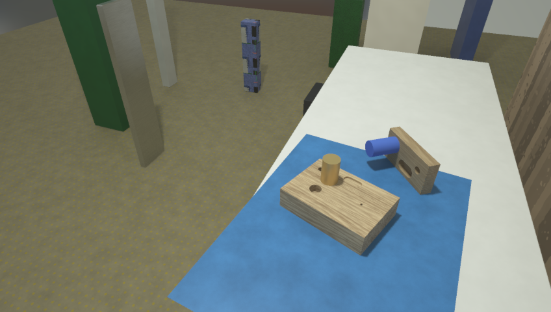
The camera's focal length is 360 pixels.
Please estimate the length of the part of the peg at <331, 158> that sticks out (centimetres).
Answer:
Approx. 5.6 cm
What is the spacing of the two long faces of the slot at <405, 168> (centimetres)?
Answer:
Approx. 2.8 cm
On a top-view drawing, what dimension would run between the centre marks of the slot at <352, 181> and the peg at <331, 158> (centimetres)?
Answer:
Approx. 4.9 cm
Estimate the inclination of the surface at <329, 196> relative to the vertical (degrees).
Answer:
Approx. 90 deg
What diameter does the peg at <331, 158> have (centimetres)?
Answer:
Approx. 3.7 cm
